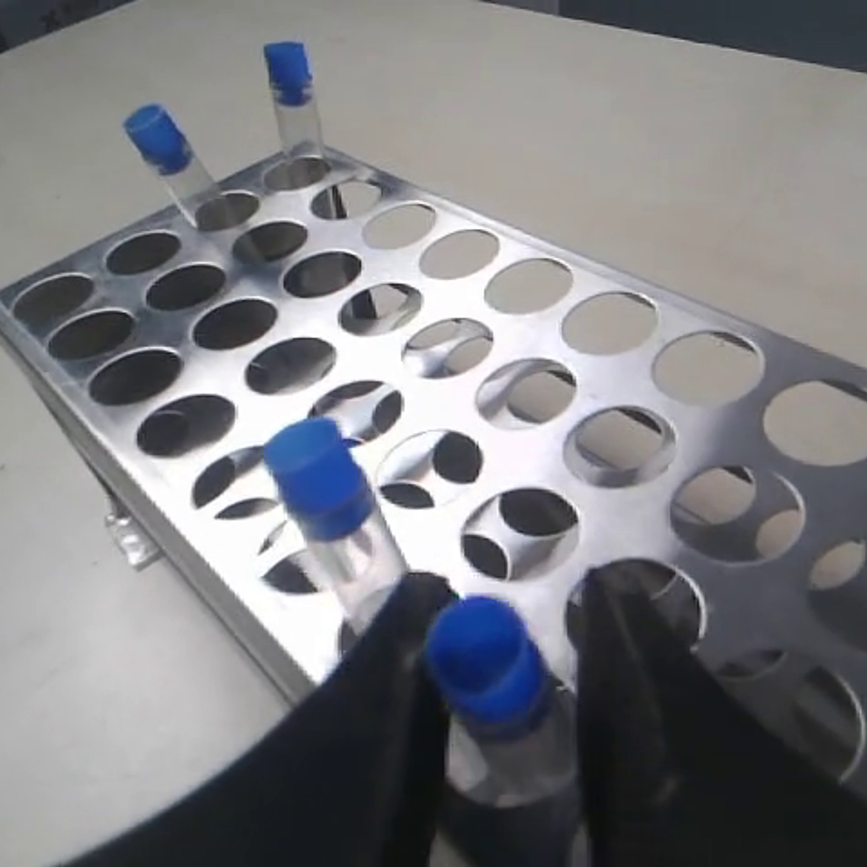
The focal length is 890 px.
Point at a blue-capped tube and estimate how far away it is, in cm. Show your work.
Position in the image: (326, 492)
Endpoints: (306, 538), (377, 505)
Size in the image = sqrt((377 - 306)^2 + (538 - 505)^2) = 78 px
Real size ≈ 1.1 cm
Distance from the camera = focal length * real size / size in the image = 890 * 1.1 / 78 = 12.6 cm
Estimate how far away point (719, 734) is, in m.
0.079
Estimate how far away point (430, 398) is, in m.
0.186
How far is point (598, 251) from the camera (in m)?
0.367
